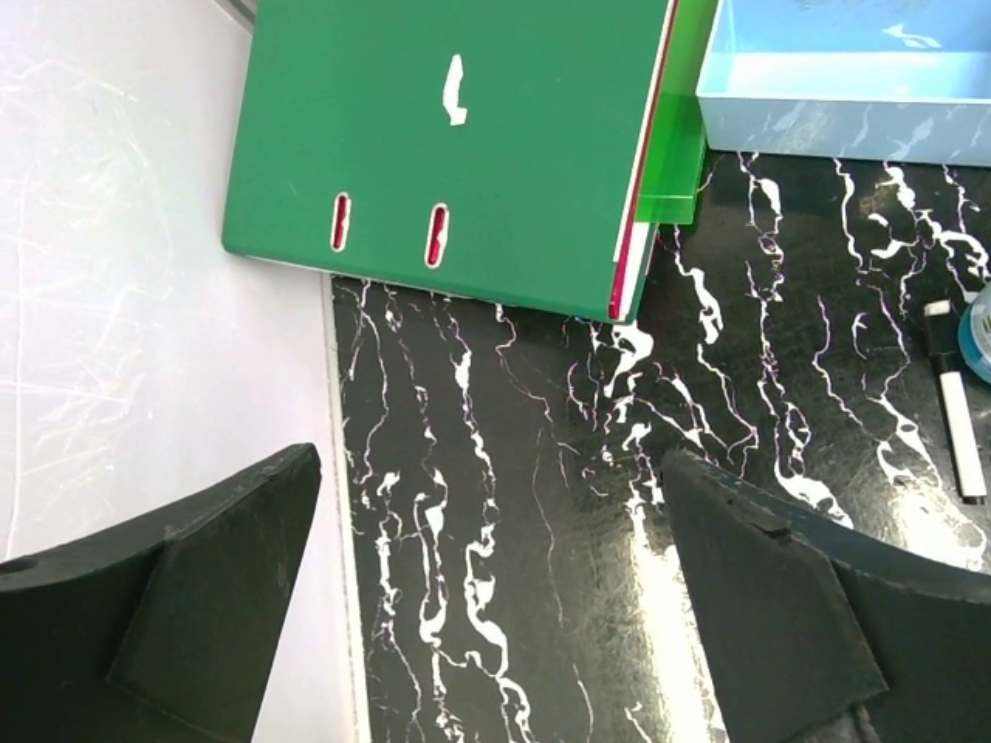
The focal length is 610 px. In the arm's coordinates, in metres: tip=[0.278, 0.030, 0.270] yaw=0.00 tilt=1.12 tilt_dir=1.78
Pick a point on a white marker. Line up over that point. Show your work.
White marker: pixel (940, 318)
Where the gripper would land: (651, 491)
Error right in the image ≈ 0.166 m
Error up in the image ≈ 0.096 m
Image right, in the arm's axes = (cos(yaw), sin(yaw)) = (cos(0.00), sin(0.00)) = (1.000, 0.000)
Image up, in the arm's axes = (-sin(yaw), cos(yaw)) = (0.000, 1.000)
Move = error right × image right + error up × image up = 0.166 × (1.000, 0.000) + 0.096 × (0.000, 1.000) = (0.166, 0.096) m
New position = tip + move = (0.278, 0.030) + (0.166, 0.096) = (0.444, 0.126) m
Length of the move = √(0.166² + 0.096²) = 0.192 m
Lined up already (within 0.02 m)? 0.192 ≥ 0.02, so no
